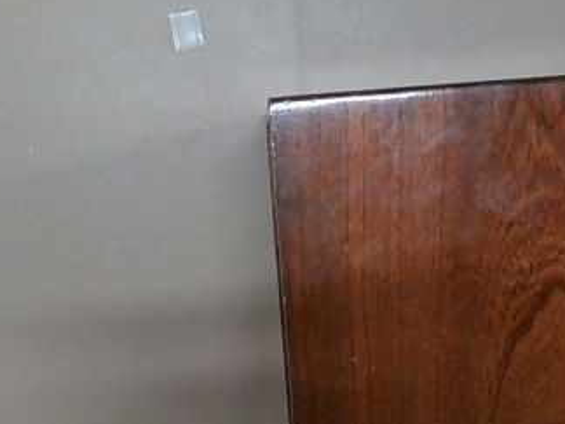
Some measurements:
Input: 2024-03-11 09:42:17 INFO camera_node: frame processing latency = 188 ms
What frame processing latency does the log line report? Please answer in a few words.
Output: 188 ms
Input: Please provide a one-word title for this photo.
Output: Corner
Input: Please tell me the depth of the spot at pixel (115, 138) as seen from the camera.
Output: 57.6 centimetres
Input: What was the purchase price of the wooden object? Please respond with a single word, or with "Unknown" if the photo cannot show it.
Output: Unknown
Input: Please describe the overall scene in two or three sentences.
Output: A reddish-brown wooden surface with a glossy edge and visible grain occupies the lower right of the view. The rest of the view is a plain greyish surface, with a small, pale, roughly square patch near the top left.
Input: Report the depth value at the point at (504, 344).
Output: 39.2 centimetres
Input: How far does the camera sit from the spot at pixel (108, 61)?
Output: 57.0 centimetres
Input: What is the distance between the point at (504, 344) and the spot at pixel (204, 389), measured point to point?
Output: 29.9 centimetres
